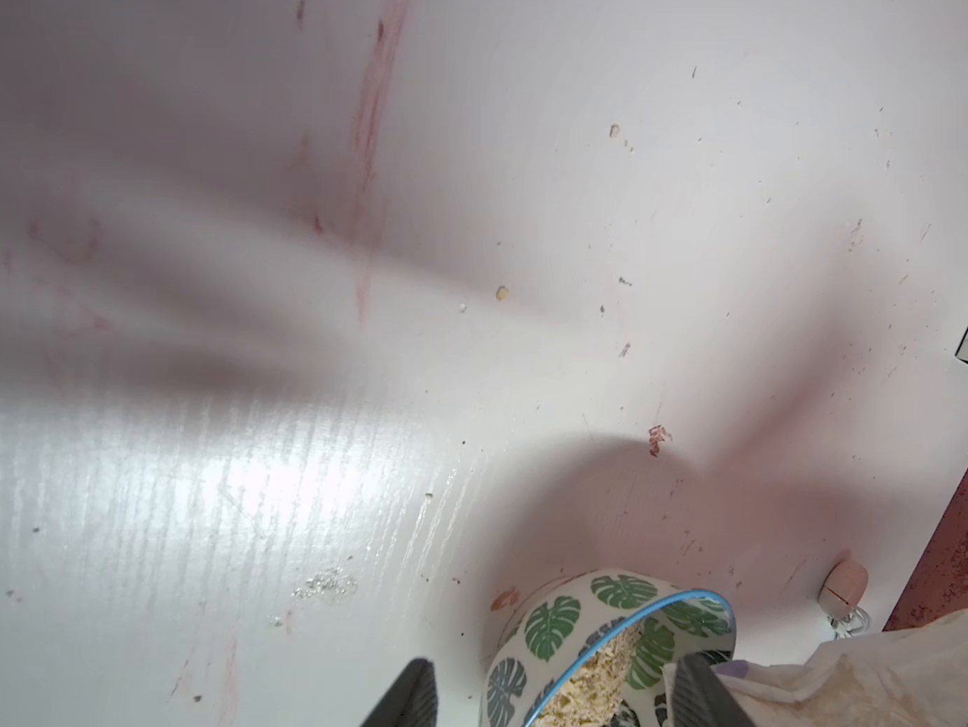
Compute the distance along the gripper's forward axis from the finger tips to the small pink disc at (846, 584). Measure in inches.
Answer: ~9.1 inches
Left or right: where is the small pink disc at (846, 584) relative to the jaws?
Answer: right
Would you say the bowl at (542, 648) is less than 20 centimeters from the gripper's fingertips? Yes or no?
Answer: yes
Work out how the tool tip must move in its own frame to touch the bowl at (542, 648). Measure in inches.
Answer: left by 0.2 inches; down by 1.9 inches; forward by 1.7 inches
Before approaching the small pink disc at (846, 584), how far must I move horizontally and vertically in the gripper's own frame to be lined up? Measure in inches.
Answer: right by 9.8 inches; down by 8.4 inches
